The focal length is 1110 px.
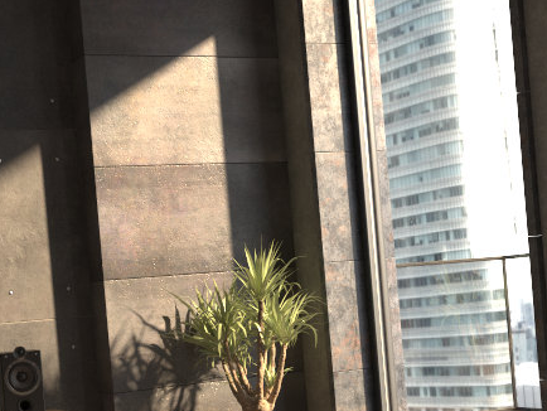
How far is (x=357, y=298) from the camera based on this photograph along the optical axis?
6.23 meters

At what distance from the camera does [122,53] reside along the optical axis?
19.8 feet

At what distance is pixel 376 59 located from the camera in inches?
244

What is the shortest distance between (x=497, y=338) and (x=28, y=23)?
2921mm

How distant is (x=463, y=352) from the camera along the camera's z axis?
222 inches

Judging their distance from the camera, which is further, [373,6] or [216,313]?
[373,6]

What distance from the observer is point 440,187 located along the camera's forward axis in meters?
5.77

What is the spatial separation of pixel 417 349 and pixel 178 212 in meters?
1.47

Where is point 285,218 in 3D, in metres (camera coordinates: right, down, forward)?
(0.06, 0.08, 6.44)

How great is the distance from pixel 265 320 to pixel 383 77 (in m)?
1.48

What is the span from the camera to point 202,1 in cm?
632

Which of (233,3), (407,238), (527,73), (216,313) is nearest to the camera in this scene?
(527,73)

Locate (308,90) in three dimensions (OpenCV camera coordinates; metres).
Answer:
(0.18, -0.62, 6.23)

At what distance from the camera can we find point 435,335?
5825 mm

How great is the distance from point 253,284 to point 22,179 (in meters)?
1.38

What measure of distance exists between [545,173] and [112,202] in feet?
7.39

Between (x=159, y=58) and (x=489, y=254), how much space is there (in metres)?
2.06

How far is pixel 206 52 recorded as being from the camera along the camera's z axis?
6.30 metres

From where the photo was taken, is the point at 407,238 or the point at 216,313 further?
the point at 407,238

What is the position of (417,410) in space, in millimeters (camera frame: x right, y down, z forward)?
(763, 1088, 5959)

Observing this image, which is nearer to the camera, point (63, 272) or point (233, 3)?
point (63, 272)

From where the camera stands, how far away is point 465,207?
221 inches

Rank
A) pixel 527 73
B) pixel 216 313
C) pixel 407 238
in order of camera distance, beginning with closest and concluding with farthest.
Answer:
pixel 527 73, pixel 216 313, pixel 407 238
